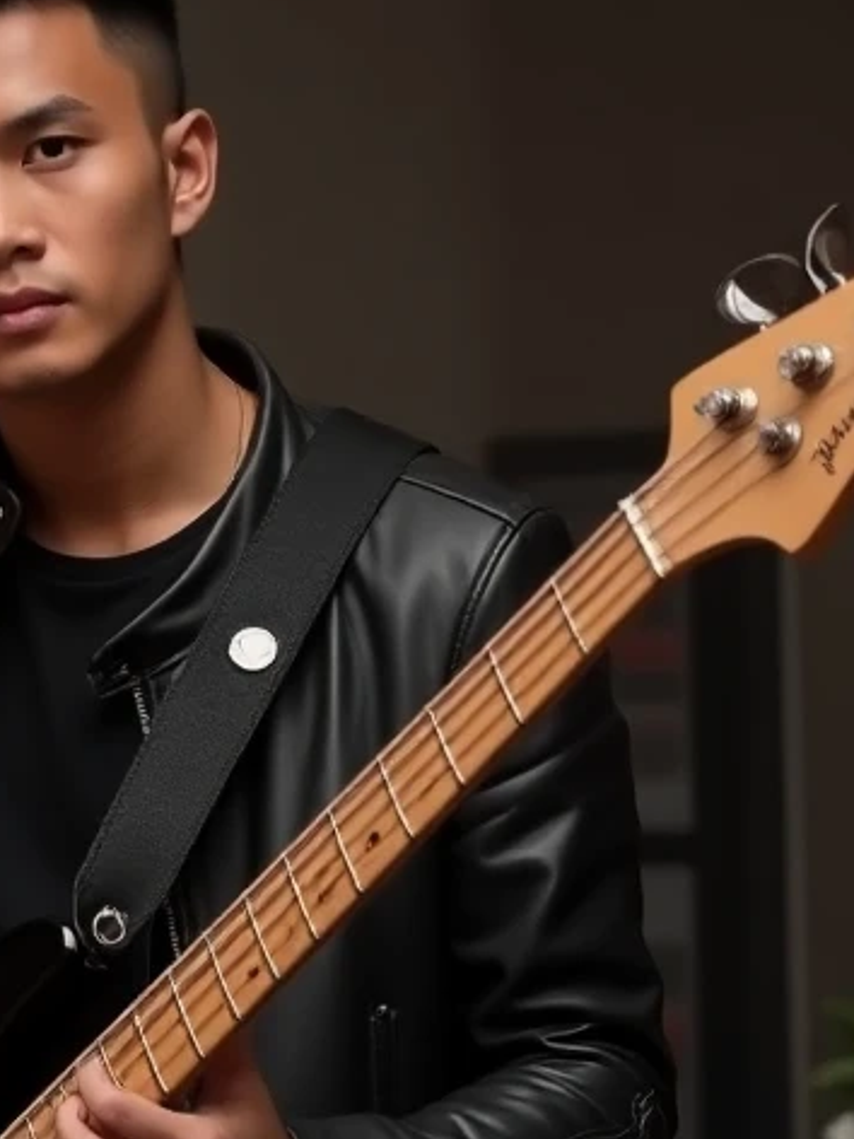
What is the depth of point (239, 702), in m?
1.671
